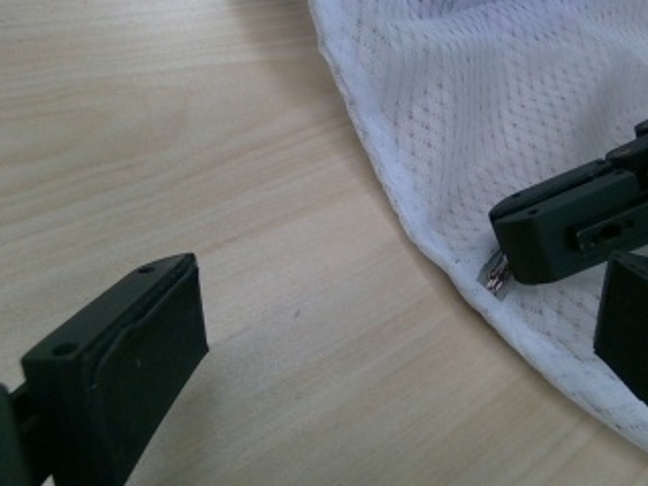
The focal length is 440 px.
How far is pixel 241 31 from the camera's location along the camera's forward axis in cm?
18.3

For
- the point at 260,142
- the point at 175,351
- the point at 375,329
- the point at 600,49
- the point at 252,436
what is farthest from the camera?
the point at 600,49

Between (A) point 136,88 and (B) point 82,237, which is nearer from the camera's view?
(B) point 82,237

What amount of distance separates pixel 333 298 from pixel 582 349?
92 millimetres

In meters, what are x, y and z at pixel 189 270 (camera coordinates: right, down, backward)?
(-0.027, 0.006, -0.091)

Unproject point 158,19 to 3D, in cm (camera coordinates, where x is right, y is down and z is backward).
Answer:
(-6.4, -8.7, -17.5)

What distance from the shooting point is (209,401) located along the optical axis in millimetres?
121

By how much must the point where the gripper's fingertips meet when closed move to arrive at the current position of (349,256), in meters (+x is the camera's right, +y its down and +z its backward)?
(-0.009, -0.003, -0.036)

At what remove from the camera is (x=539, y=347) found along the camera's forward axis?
0.479 feet

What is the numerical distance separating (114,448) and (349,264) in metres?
0.093

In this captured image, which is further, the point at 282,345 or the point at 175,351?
the point at 282,345

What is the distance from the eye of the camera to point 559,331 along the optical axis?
152mm

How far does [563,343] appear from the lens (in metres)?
0.150

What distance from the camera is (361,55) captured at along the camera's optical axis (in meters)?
0.160

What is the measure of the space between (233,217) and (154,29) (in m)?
0.086

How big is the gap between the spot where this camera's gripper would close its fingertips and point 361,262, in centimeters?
3.7

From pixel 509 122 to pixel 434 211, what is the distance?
0.063 m

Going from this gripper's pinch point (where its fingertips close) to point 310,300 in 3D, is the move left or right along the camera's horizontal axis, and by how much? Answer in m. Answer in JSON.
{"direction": "left", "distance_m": 0.022}

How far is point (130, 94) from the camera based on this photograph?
0.519 ft

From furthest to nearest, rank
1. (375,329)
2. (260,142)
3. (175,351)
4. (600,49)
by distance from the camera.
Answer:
(600,49)
(260,142)
(375,329)
(175,351)

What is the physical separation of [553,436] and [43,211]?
0.173 metres

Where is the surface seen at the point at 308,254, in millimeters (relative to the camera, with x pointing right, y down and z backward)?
(-5, 4, -146)

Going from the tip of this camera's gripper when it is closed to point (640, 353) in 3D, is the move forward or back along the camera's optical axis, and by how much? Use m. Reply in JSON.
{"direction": "back", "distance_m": 0.038}

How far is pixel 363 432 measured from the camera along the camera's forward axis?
0.413 ft

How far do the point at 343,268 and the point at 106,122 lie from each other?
9.3cm

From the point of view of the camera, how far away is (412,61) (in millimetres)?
165
